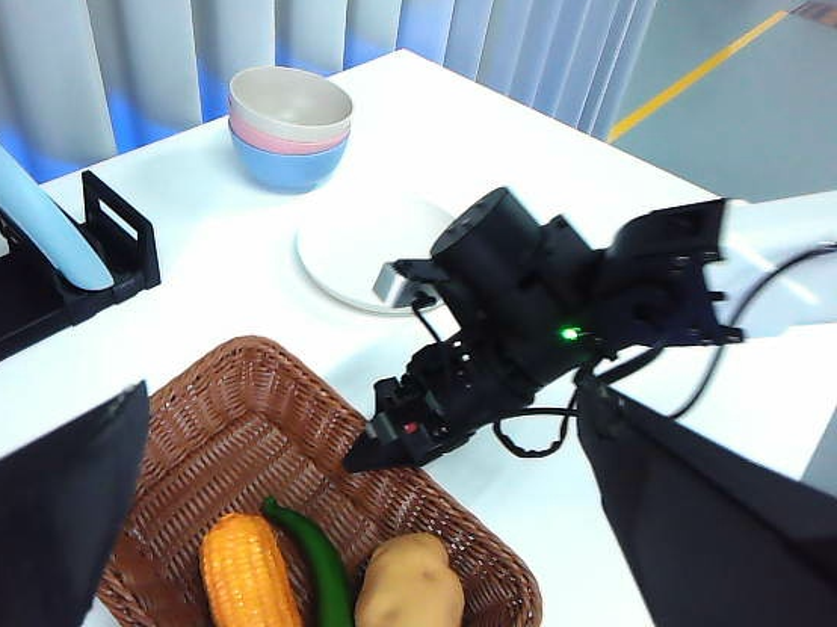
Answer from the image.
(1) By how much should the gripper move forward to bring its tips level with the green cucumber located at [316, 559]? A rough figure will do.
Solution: 27 centimeters.
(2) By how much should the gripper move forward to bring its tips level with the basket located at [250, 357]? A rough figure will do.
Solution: 38 centimeters.
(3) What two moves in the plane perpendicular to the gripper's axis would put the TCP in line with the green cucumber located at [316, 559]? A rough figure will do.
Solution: Left by 3 centimeters; down by 29 centimeters.
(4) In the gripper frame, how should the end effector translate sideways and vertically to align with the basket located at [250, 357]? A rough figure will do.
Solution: Left by 9 centimeters; down by 19 centimeters.
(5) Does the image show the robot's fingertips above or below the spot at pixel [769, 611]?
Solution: Above.
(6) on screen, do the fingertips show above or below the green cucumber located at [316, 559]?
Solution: Above.
